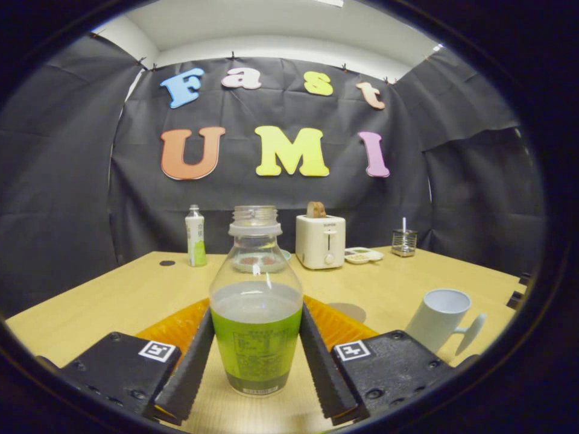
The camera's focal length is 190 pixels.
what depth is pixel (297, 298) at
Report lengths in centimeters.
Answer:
~11.3 cm
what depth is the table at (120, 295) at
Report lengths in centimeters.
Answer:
~26.0 cm
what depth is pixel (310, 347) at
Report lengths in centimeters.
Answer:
~8.8 cm
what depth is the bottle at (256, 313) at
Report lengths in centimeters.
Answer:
~9.7 cm
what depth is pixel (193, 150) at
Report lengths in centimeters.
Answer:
~78.6 cm
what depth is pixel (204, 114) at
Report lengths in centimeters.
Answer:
~80.2 cm
